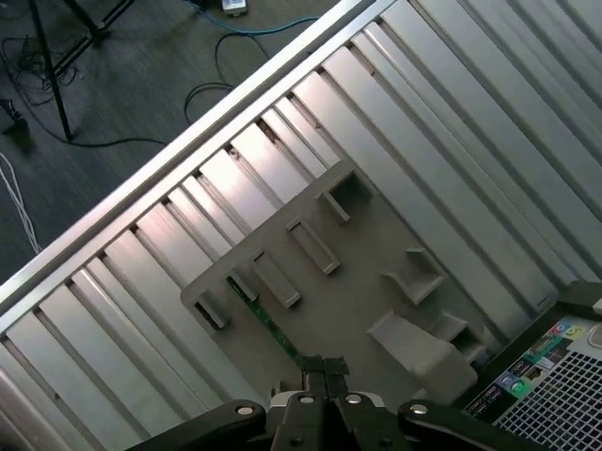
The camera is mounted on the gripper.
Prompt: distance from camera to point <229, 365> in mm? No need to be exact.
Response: Looks like 352 mm.

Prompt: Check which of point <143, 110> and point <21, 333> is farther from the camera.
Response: Point <143, 110>, I'd say.

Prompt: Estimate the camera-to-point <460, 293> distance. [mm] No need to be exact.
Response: About 361 mm from the camera.

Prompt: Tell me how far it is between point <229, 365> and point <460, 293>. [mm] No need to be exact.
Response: Best guess: 233 mm.

